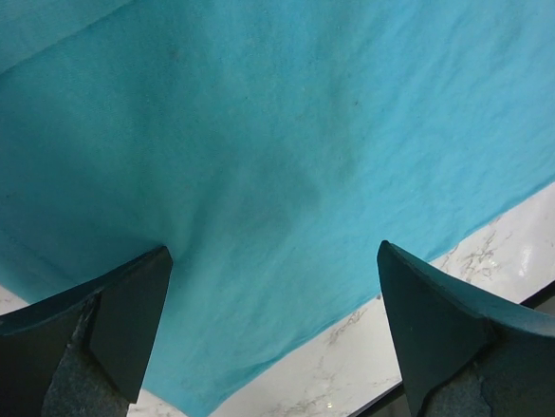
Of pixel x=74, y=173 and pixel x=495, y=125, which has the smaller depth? pixel x=74, y=173
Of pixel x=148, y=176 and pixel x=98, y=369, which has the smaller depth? pixel x=98, y=369
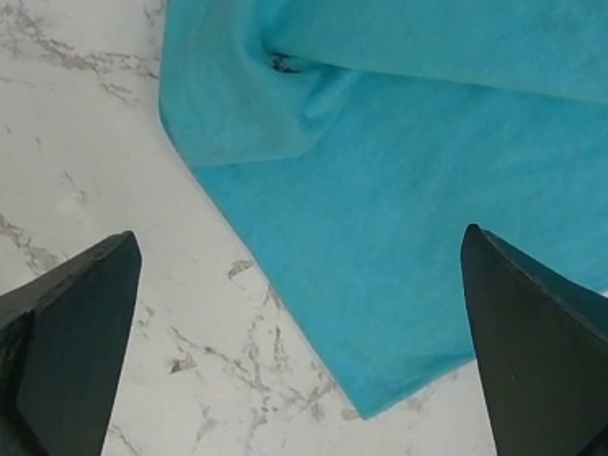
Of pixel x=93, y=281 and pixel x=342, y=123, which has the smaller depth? pixel x=93, y=281
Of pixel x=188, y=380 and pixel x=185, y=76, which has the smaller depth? pixel x=185, y=76
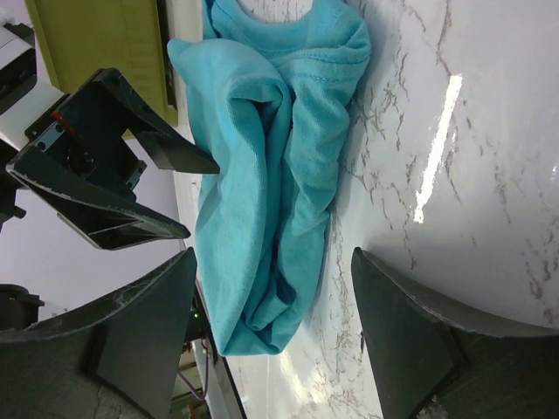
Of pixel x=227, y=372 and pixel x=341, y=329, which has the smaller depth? pixel x=341, y=329
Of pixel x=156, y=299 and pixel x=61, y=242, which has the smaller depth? pixel x=156, y=299
